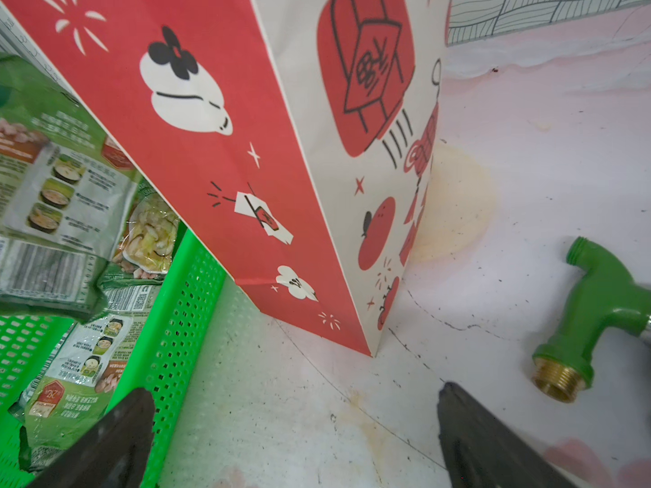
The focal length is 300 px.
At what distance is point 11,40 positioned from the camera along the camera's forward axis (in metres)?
0.546

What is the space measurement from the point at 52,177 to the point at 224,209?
145mm

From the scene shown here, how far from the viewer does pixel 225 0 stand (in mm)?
69

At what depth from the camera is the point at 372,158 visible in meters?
0.131

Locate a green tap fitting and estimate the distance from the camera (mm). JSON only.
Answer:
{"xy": [611, 311], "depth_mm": 205}

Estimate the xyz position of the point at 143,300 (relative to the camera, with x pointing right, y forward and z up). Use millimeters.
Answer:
(-185, 289, -53)

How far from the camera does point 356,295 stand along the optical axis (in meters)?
0.170

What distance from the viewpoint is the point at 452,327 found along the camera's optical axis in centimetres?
24.0

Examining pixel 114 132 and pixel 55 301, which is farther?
pixel 55 301

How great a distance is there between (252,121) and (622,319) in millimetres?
239

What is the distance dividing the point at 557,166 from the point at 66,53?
0.361m

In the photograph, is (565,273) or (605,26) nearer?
(565,273)

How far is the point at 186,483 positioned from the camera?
21.9 centimetres

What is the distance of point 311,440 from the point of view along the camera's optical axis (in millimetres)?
219

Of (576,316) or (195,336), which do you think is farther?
(195,336)

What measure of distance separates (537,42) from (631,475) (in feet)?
1.380

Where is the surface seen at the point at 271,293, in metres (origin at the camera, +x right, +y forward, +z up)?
(-0.042, 0.230, -0.034)

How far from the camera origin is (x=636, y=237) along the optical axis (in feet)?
0.810
